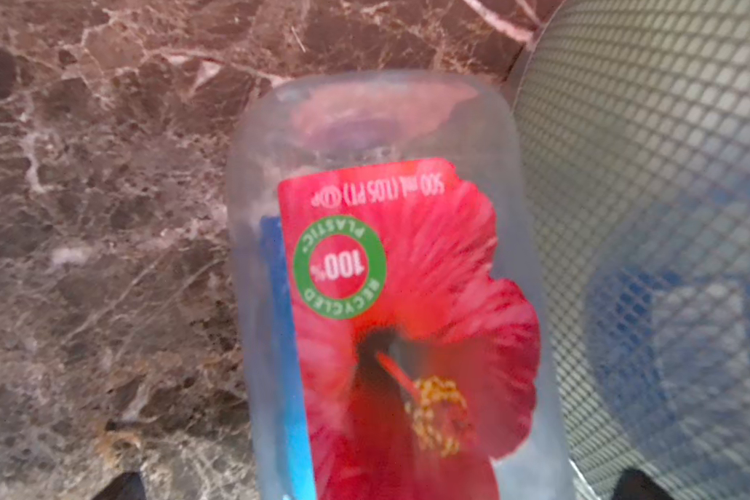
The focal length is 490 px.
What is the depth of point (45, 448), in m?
0.12
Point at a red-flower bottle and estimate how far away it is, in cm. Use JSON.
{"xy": [415, 476], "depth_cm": 8.1}
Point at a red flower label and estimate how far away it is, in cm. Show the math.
Location: (415, 333)
Edge pixels: (305, 399), (537, 368)
Apparent size = √((537 − 305)² + (399 − 368)²) = 234 px
Actual size ≈ 4.3 cm
Depth = focal length × actual size / apparent size = 490 × 4.3 / 234 = 9.0 cm
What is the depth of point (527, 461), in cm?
8.7
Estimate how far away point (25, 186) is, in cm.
12.9
